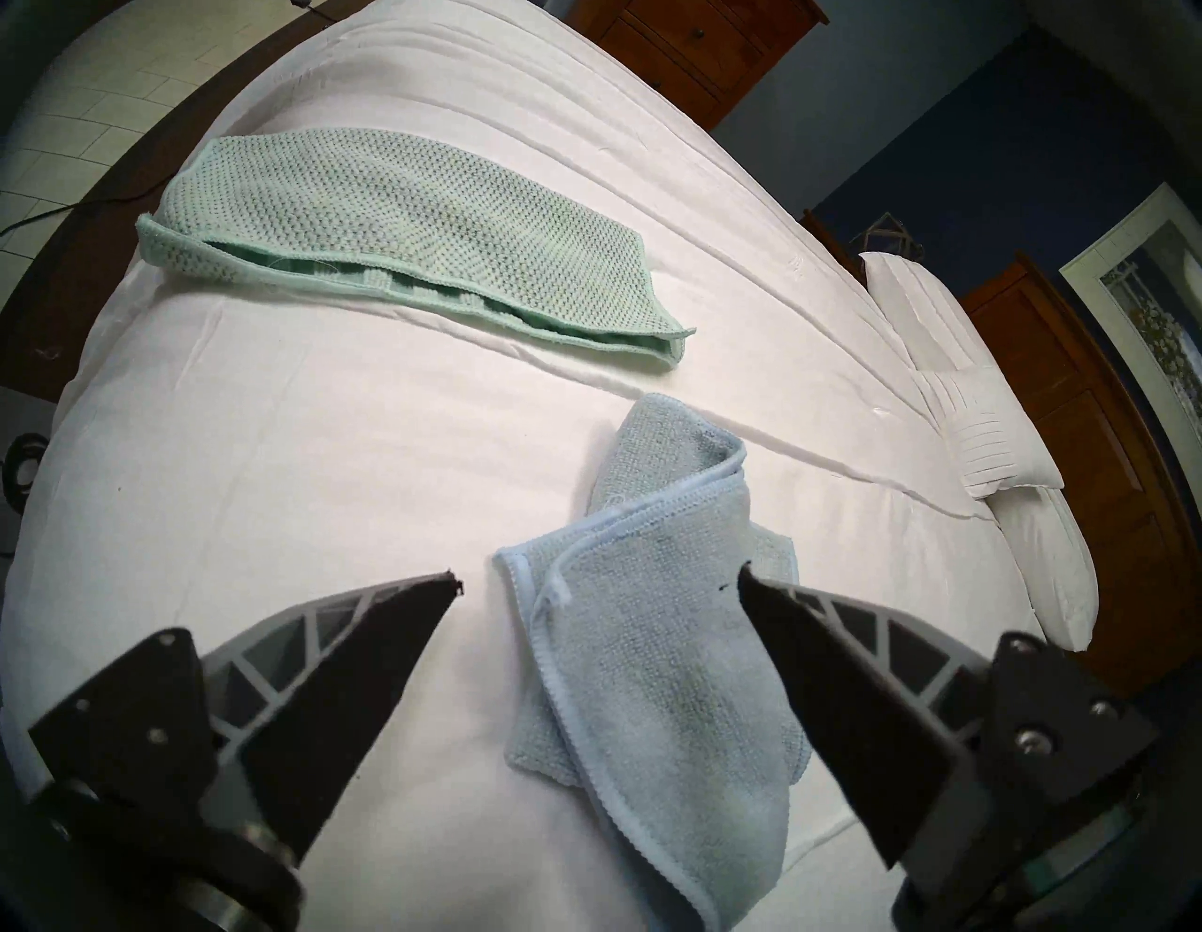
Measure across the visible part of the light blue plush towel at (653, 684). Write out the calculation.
Physical span ~ 16.5 cm
Edges: (631, 408), (669, 884)
Span in the image = sqrt((669 - 631)**2 + (884 - 408)**2) = 478 px
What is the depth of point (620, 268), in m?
0.294
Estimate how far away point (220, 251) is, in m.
0.153
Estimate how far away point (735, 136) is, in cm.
204.2
